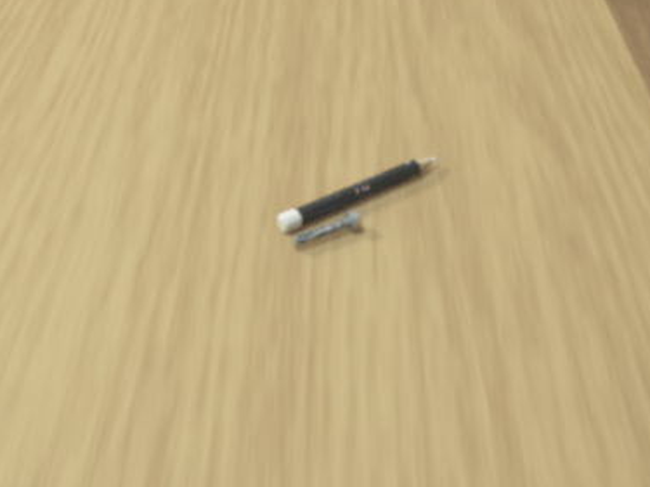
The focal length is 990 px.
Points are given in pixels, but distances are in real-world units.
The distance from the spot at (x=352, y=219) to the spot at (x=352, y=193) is 23 mm.
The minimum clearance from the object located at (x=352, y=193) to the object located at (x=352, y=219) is 8 mm.
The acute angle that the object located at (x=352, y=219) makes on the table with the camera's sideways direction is 30°.
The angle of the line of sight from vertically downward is 51°.
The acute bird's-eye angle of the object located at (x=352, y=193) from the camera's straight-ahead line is 54°.
